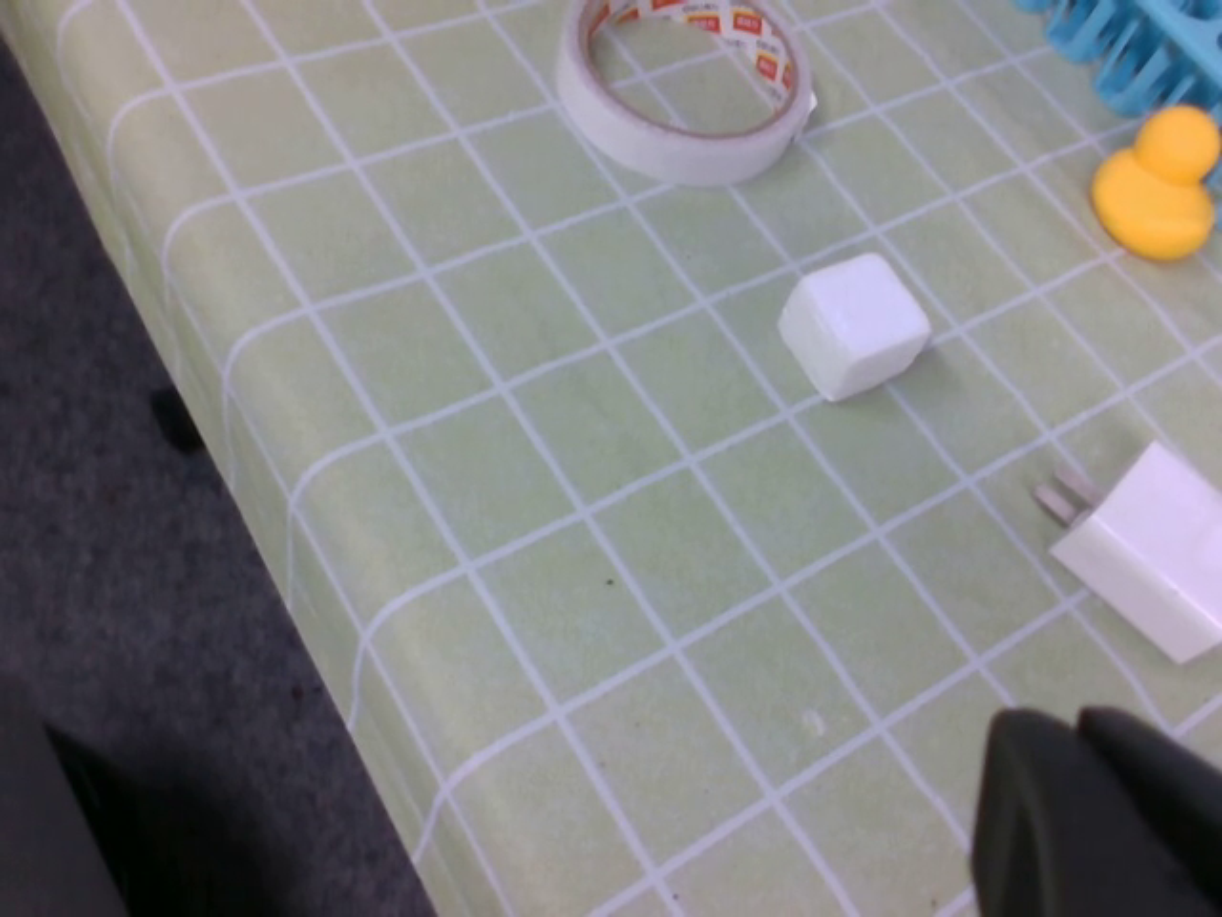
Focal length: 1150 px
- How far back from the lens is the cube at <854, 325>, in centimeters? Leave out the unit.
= 37.0
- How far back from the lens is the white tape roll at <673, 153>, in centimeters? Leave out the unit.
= 41.1
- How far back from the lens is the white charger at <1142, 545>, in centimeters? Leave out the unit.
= 35.2
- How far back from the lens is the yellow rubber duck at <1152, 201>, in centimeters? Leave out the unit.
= 44.3
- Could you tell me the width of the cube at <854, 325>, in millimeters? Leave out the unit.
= 42
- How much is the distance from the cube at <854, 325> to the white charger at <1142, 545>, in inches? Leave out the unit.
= 4.3
